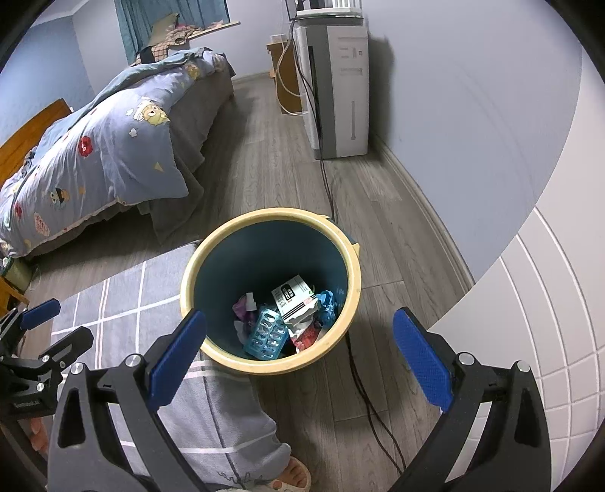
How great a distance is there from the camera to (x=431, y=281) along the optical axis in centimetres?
54.3

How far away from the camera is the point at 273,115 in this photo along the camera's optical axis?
4.411ft

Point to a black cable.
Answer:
(361, 388)

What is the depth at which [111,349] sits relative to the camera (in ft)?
0.954

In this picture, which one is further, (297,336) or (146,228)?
(146,228)

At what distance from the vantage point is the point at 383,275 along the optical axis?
1.893ft

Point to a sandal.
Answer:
[290,487]

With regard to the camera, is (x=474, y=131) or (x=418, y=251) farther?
(x=418, y=251)

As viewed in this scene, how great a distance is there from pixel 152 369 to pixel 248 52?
3.247 meters

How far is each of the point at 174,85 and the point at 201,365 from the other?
0.954 m

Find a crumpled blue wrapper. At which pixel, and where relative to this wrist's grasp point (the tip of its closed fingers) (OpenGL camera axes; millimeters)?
(327, 303), offset (50, -64, -283)

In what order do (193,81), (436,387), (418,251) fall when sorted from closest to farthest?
(436,387) → (418,251) → (193,81)

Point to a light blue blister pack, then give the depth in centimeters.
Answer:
(267,335), 41.8 centimeters

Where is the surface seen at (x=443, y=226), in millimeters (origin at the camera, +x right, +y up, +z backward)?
(399, 60, -553)

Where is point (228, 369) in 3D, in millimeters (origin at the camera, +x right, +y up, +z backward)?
(-104, -177, -296)

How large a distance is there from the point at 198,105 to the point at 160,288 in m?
1.022

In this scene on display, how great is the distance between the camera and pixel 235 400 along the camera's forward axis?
265mm

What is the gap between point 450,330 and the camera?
34.4cm

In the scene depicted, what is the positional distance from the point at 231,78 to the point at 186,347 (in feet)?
10.746

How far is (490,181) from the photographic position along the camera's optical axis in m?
0.335

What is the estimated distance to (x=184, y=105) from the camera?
772mm

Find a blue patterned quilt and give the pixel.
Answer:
(106,151)

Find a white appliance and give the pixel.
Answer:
(340, 87)
